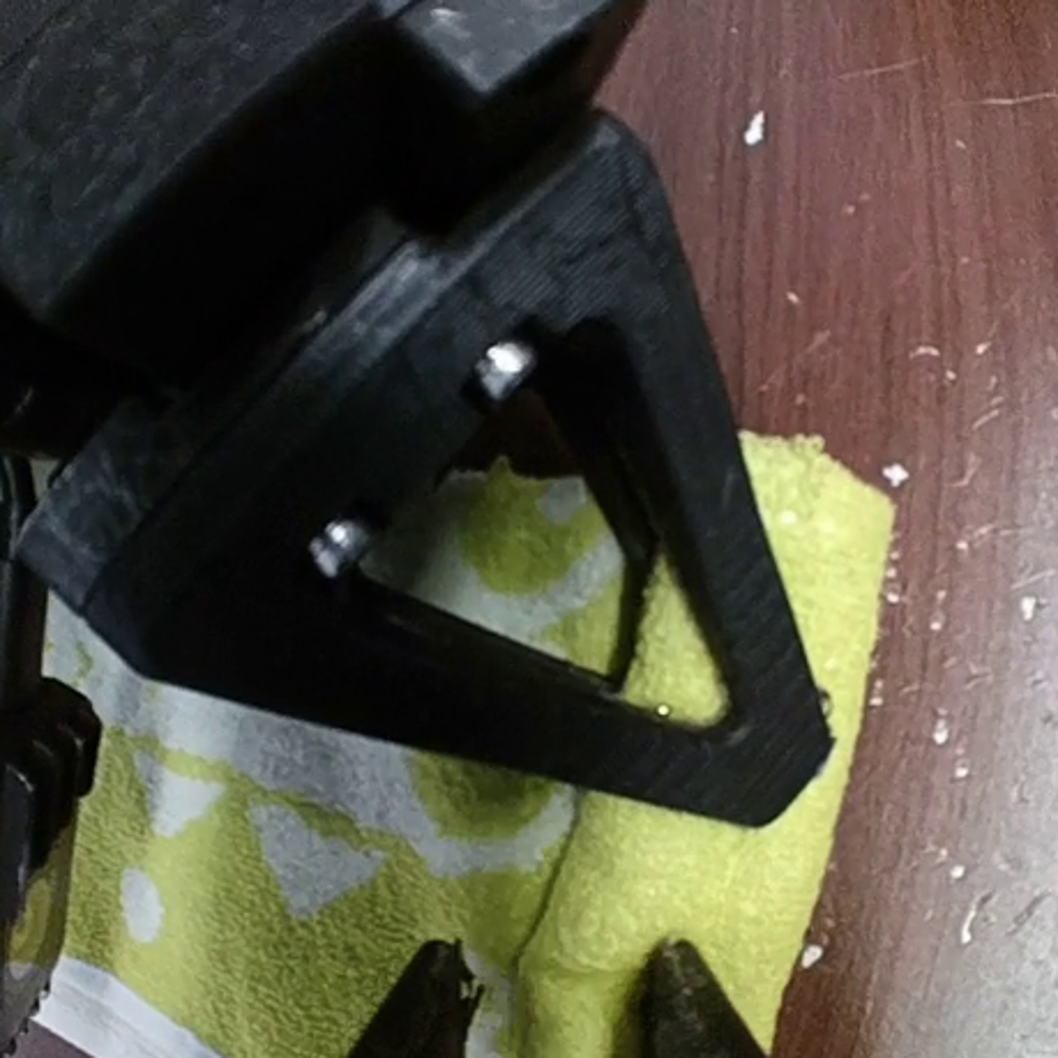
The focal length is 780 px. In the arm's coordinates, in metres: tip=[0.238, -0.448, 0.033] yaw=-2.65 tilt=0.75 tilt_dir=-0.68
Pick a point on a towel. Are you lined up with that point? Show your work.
Towel: at (266, 863)
Going straight down, the gripper lands at: (553, 978)
Offset right in the picture ≈ -0.052 m
Offset up in the picture ≈ 0.011 m
Picture right, in the arm's axes = (cos(yaw), sin(yaw)) = (cos(-2.65), sin(-2.65)) = (-0.882, -0.472)
Picture up, in the arm's axes = (-sin(yaw), cos(yaw)) = (0.472, -0.882)
Move = offset right * picture right + offset up * picture up = -0.052 * (-0.882, -0.472) + 0.011 * (0.472, -0.882) = (0.051, 0.015) m
Target = tip + move = (0.238, -0.448) + (0.051, 0.015) = (0.289, -0.433) m
Distance to move = sqrt(0.051^2 + 0.015^2) = 0.053 m
Lined up (within 0.02 m)? 0.053 >= 0.02, so no
